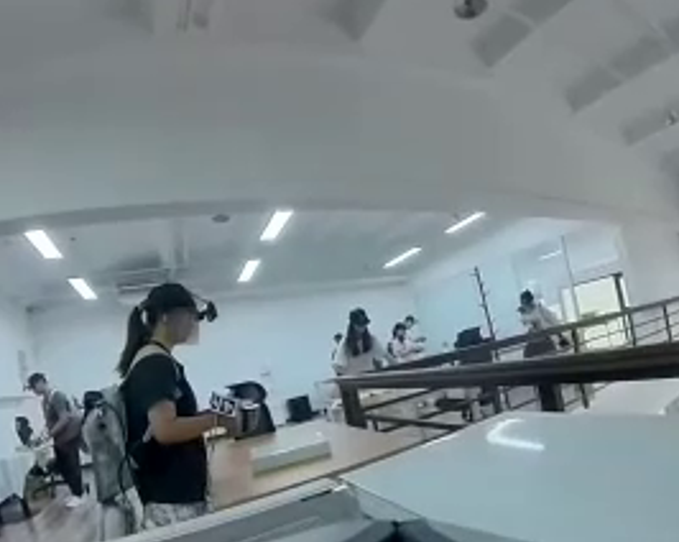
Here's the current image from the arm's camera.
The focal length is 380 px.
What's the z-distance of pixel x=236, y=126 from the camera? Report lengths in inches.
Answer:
101.0
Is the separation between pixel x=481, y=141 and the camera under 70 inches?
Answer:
No.
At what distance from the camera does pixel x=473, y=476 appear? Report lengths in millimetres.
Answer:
285
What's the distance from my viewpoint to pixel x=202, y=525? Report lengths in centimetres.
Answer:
29.6
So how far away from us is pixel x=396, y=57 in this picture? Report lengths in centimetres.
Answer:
321.8
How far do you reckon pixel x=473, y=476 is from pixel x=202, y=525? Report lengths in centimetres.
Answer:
24.6
